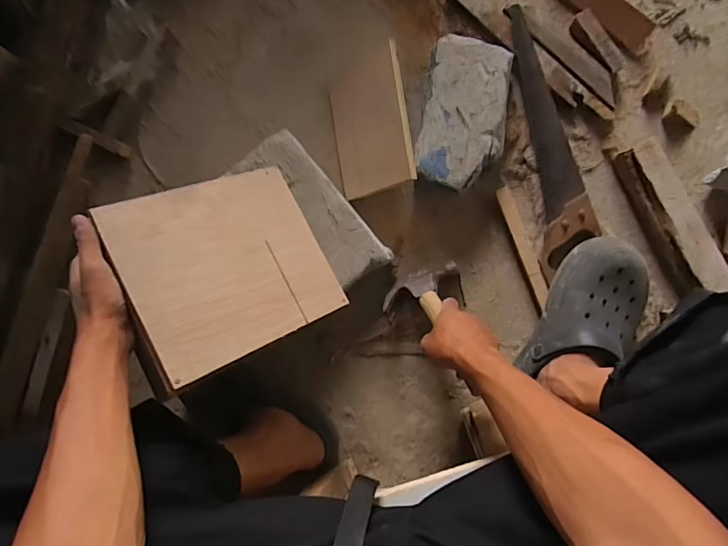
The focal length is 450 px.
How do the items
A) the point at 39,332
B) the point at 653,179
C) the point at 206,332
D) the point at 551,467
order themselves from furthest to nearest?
the point at 39,332, the point at 653,179, the point at 206,332, the point at 551,467

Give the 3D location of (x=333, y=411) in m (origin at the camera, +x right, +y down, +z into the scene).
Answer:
(-0.048, 0.216, 0.707)

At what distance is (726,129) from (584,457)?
593mm

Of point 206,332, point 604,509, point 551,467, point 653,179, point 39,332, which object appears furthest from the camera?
point 39,332

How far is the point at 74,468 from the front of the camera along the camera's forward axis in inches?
13.06

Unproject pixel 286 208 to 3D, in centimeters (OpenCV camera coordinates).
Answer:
(-9.8, -8.1, 57.0)

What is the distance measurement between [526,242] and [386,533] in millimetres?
439

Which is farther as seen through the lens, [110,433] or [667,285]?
[667,285]

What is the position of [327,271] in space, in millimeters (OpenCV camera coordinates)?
(-45, -1, 571)

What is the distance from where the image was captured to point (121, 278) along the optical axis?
1.485 ft

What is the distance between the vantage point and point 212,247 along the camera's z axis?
0.51 metres

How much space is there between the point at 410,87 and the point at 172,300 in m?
0.48

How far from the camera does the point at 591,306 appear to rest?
58.0cm

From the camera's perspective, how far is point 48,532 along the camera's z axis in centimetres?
29.9

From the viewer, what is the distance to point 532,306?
0.67m

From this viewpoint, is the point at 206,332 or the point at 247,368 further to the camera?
the point at 247,368

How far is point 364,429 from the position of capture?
703 millimetres

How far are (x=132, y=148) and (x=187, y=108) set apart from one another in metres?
0.12

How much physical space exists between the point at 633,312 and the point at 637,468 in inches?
13.80

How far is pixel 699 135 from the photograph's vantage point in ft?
2.14

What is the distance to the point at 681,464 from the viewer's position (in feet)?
1.03

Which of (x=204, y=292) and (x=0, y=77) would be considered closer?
(x=204, y=292)

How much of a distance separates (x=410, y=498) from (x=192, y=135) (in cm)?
62.8
